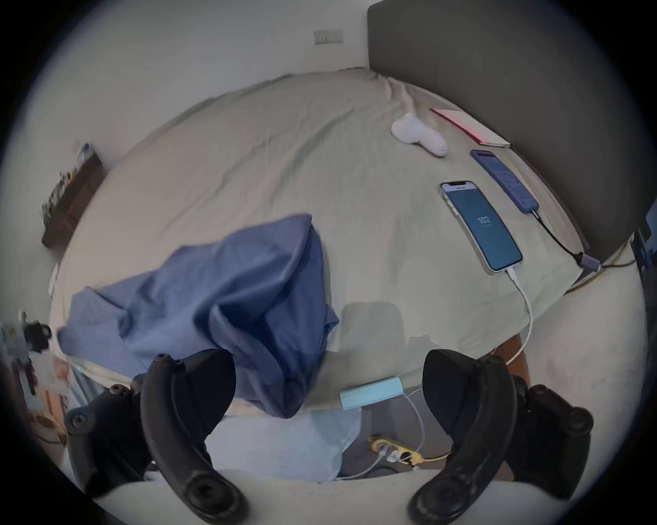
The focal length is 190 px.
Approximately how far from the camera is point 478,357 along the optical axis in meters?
0.13

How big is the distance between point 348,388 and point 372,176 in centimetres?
26.1

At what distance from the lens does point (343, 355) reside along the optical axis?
153 mm

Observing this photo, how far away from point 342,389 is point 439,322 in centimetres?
10.6

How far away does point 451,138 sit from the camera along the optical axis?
31.3 centimetres

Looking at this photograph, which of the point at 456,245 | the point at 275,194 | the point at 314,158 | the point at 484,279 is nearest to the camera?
the point at 484,279

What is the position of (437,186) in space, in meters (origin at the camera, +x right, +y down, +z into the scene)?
(0.159, -0.111, 0.242)

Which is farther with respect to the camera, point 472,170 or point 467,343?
point 472,170

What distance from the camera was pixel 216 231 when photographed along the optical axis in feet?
0.76

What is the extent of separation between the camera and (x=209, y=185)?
0.937 ft

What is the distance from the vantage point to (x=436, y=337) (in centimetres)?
15.0

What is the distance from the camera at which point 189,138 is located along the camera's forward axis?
1.510 feet

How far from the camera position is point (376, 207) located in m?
0.23

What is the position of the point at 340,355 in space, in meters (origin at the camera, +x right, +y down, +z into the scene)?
(0.010, 0.079, 0.153)

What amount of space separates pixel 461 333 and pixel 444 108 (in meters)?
0.66

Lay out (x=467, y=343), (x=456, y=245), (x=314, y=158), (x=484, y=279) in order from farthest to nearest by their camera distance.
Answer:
(x=314, y=158) → (x=456, y=245) → (x=484, y=279) → (x=467, y=343)

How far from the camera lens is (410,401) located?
0.13 metres

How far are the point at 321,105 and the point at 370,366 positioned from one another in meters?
0.60

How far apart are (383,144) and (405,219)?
0.18 m

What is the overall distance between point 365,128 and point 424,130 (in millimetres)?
123

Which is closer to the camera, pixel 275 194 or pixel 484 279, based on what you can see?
pixel 484 279

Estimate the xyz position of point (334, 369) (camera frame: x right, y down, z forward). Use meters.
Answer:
(0.005, 0.090, 0.147)

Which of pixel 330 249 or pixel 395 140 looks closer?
pixel 330 249
